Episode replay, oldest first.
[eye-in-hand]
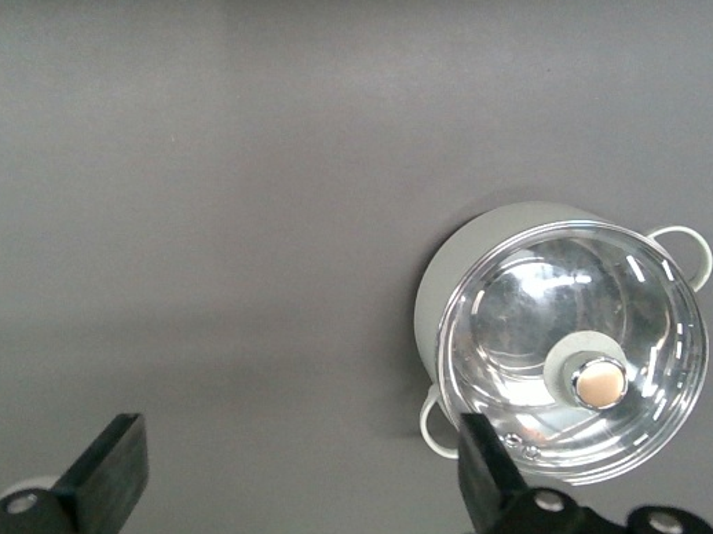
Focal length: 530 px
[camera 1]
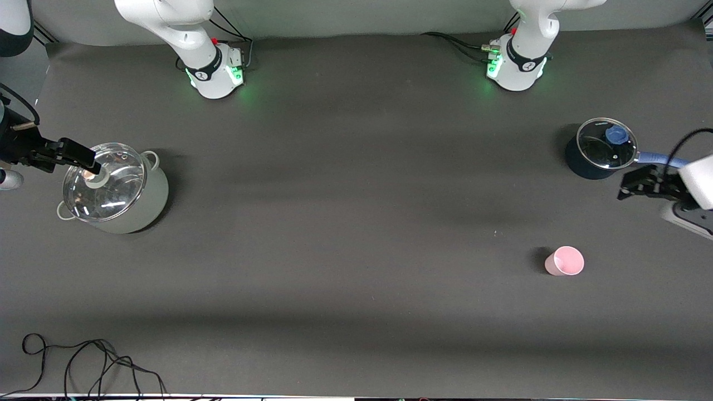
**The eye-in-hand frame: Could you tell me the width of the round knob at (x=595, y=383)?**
Approx. 0.041 m.

